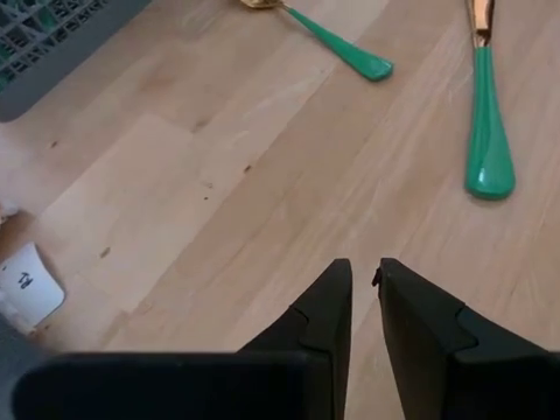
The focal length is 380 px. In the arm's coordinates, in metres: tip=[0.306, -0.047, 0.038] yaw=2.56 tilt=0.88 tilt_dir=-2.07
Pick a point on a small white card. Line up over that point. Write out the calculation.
Small white card: pixel (22, 279)
Spot straight below the gripper: (366, 326)
Error right in the picture ≈ -0.172 m
Error up in the picture ≈ 0.028 m
Picture right, in the arm's axes = (cos(yaw), sin(yaw)) = (cos(2.56), sin(2.56)) = (-0.836, 0.549)
Picture up, in the arm's axes = (-sin(yaw), cos(yaw)) = (-0.549, -0.836)
Move = error right × picture right + error up × picture up = -0.172 × (-0.836, 0.549) + 0.028 × (-0.549, -0.836) = (0.128, -0.118) m
Goal = tip + move = (0.306, -0.047) + (0.128, -0.118) = (0.434, -0.165) m
Distance to move = √(0.128² + (-0.118)²) = 0.174 m
Lined up before the move (within 0.02 m)? 0.174 ≥ 0.02, so no
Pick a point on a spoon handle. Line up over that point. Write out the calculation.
Spoon handle: pixel (491, 179)
Spot straight below the gripper: (366, 326)
Error right in the picture ≈ 0.063 m
Error up in the picture ≈ 0.064 m
Picture right, in the arm's axes = (cos(yaw), sin(yaw)) = (cos(2.56), sin(2.56)) = (-0.836, 0.549)
Picture up, in the arm's axes = (-sin(yaw), cos(yaw)) = (-0.549, -0.836)
Move = error right × picture right + error up × picture up = 0.063 × (-0.836, 0.549) + 0.064 × (-0.549, -0.836) = (-0.088, -0.019) m
Goal = tip + move = (0.306, -0.047) + (-0.088, -0.019) = (0.218, -0.066) m
Distance to move = √((-0.088)² + (-0.019)²) = 0.090 m
Lined up before the move (within 0.02 m)? 0.090 ≥ 0.02, so no
